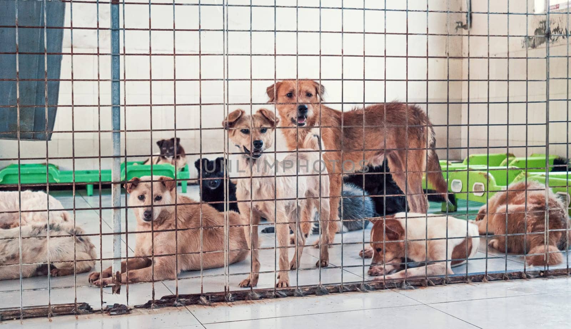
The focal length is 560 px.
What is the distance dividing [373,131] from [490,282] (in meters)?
2.18

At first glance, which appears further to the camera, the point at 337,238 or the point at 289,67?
the point at 289,67

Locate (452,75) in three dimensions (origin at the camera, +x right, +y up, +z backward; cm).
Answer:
(338, 181, -1130)

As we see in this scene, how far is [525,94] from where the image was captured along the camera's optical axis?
985 cm

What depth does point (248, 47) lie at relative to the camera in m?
9.98

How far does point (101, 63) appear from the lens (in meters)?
9.92

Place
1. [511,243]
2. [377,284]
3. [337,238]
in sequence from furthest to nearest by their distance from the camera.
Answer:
[337,238] > [511,243] > [377,284]

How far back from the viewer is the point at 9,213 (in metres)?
5.26

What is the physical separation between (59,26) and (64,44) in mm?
6403

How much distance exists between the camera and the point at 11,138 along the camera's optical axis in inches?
152

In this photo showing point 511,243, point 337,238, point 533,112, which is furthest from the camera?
point 533,112

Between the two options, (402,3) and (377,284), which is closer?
(377,284)

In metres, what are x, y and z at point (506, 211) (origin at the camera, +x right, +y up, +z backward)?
(1.72, -0.36, -4.33)

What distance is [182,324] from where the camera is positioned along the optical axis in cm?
333

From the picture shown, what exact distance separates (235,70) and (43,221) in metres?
5.50

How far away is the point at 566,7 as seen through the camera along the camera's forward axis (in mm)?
8648

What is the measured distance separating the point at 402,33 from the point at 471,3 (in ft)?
25.7

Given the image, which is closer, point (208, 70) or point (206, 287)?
point (206, 287)

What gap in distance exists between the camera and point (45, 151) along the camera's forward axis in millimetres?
9883

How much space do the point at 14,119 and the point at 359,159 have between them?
3403 millimetres

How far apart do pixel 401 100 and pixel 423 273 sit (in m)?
5.91

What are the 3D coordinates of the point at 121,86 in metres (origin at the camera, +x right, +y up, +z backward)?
(-2.75, 1.32, -9.39)

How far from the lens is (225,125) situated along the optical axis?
4.18 meters
